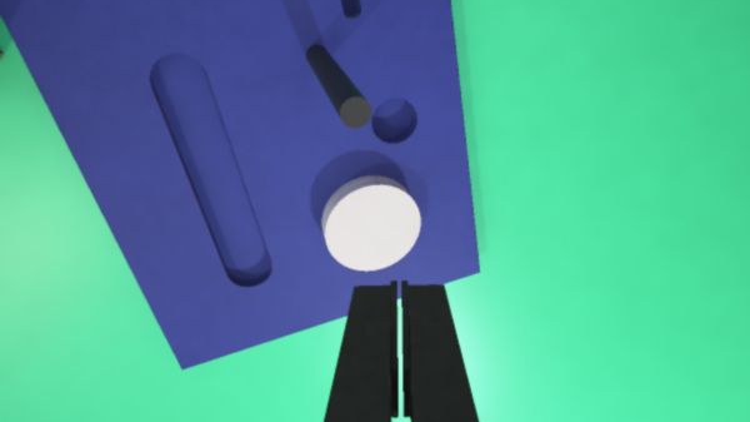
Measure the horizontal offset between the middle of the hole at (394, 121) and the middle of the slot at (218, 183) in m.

0.061

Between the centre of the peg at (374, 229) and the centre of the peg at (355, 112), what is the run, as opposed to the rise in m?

0.061

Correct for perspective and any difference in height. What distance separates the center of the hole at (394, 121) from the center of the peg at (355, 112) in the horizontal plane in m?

0.034

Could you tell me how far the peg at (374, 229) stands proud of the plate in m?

0.008

